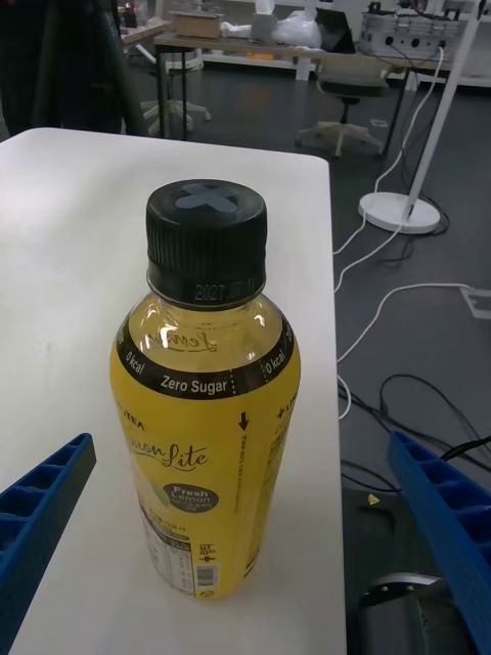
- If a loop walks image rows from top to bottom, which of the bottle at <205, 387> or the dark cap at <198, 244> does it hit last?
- The bottle.
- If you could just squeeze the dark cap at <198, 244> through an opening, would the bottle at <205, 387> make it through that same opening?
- No.
